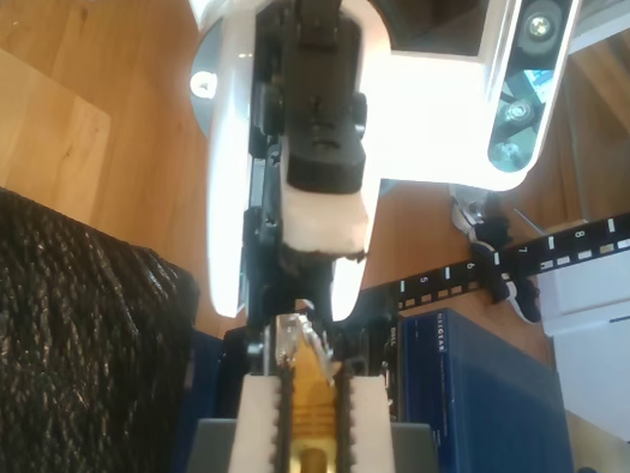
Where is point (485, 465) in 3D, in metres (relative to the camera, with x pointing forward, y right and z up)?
(0.553, 0.128, -0.172)

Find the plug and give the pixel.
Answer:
(298, 340)

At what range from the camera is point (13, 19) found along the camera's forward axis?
164.1cm

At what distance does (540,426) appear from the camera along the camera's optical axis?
25.39 inches

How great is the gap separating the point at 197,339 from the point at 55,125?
0.246m

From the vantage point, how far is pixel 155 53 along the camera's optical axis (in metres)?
1.970

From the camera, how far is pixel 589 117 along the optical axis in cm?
367.2

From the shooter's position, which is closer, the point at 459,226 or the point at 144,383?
the point at 144,383

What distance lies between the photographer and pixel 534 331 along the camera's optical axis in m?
2.805

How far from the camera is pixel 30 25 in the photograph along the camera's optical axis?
1.673m

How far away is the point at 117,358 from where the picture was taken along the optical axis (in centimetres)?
57.4

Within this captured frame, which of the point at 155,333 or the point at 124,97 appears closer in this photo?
the point at 155,333

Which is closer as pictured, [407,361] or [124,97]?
[407,361]

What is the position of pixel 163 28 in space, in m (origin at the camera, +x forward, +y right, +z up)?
(2.025, -0.416, 0.573)

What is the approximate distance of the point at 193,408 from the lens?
0.673 m

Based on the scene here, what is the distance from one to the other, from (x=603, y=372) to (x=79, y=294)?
2.572m

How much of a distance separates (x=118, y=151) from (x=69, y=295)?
1.276 m

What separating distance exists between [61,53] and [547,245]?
4.811 ft
